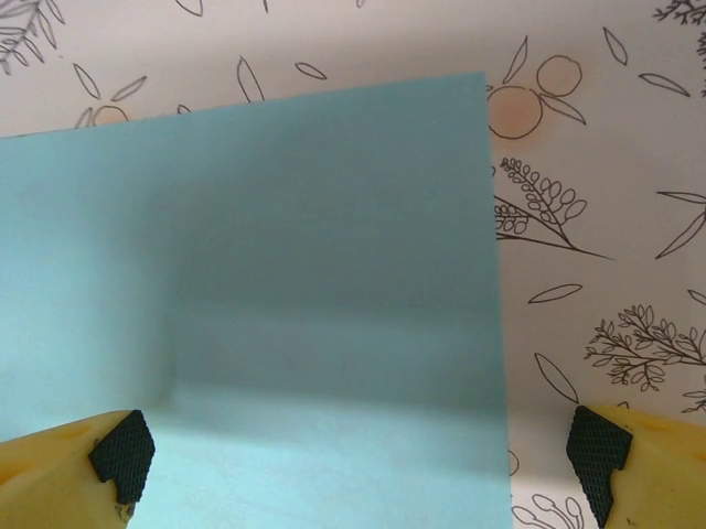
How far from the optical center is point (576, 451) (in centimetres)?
9.3

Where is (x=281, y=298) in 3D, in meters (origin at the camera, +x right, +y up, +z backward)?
(-0.017, -0.008, -0.099)

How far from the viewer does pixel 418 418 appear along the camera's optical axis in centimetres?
9.8

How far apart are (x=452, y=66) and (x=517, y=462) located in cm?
8.7

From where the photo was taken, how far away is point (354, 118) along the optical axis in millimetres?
92

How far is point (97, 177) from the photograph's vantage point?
10.2 centimetres

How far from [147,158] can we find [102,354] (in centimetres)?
5.0

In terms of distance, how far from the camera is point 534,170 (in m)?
0.088

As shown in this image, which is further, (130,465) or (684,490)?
(130,465)

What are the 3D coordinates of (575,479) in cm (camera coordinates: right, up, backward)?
(4.9, -4.8, -9.5)

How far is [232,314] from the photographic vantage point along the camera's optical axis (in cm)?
10.1

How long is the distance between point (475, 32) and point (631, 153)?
0.040 metres

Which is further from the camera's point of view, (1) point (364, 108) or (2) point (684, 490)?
(1) point (364, 108)

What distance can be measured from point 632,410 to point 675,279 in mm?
28

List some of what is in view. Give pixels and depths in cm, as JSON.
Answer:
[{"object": "floral bench", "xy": [596, 220], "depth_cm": 8.8}]

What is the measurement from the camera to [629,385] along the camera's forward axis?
0.298ft

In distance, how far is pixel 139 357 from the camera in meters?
0.106
